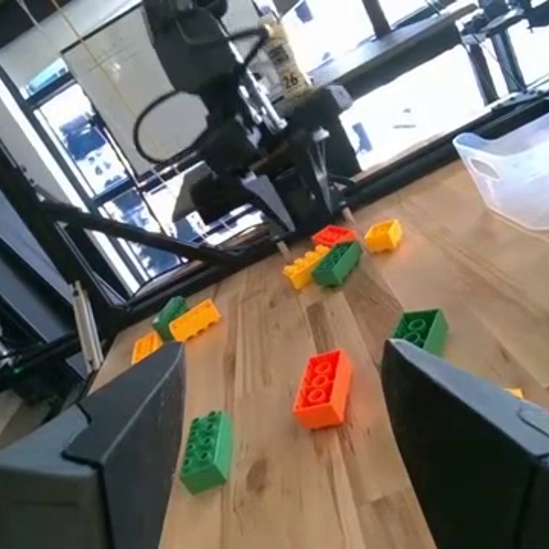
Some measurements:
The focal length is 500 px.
* **farther from viewpoint the green block at (x=205, y=473) vs the yellow-orange block at (x=200, y=317):** the yellow-orange block
* **the orange block at (x=319, y=401) width (real):** 4 cm
* **Euclidean distance the green block at (x=205, y=473) to the orange block at (x=319, y=401):** 10 cm
